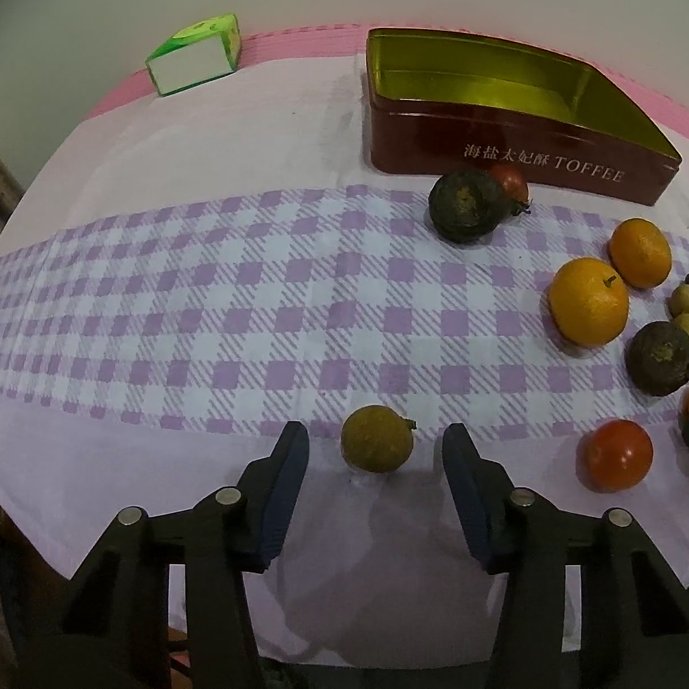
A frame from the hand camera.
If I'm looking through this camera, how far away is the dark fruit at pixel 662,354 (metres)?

0.120 metres

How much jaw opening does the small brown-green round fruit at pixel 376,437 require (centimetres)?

2.6 centimetres

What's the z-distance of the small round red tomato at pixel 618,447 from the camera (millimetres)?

103 millimetres

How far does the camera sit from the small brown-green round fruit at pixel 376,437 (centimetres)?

11.3 centimetres

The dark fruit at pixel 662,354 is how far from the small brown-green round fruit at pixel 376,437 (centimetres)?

14.0 centimetres

